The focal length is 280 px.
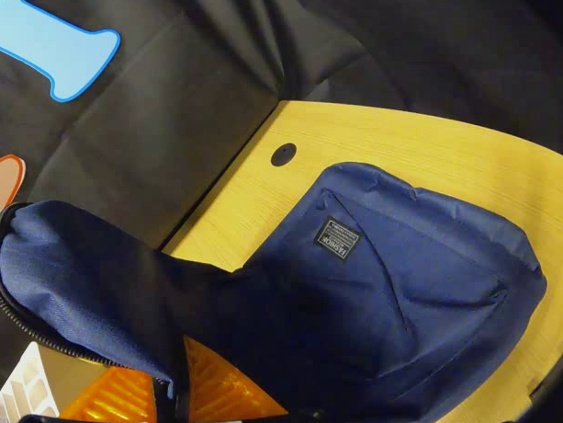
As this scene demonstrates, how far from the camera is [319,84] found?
1.513 ft

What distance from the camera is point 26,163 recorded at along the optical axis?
0.234 metres

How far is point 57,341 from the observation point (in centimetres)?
7.1

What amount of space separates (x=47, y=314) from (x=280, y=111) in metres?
0.487

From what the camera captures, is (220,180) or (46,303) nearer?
(46,303)

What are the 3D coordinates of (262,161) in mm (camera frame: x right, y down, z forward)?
(-27, -89, 438)

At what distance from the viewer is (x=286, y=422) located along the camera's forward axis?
0.064 meters

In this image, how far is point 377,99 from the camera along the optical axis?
0.379 m

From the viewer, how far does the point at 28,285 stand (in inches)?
2.64

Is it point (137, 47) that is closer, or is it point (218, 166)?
point (137, 47)

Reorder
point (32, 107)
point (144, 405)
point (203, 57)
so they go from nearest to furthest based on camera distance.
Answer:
point (144, 405)
point (32, 107)
point (203, 57)

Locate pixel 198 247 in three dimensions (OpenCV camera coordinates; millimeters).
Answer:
(-125, 63, 409)

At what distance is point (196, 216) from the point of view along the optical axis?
0.452m

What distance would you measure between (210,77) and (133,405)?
1.429ft

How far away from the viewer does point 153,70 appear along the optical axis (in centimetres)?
30.4

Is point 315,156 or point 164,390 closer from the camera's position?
point 164,390

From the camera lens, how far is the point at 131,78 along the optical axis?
28.9cm

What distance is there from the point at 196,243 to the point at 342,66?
44.3cm

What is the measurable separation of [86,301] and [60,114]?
0.314 meters

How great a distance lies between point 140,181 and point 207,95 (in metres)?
0.182

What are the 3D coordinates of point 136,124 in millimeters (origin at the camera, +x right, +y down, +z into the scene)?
(-185, -140, 324)

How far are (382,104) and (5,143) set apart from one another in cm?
53.3

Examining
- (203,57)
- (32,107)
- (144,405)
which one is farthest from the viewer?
(203,57)
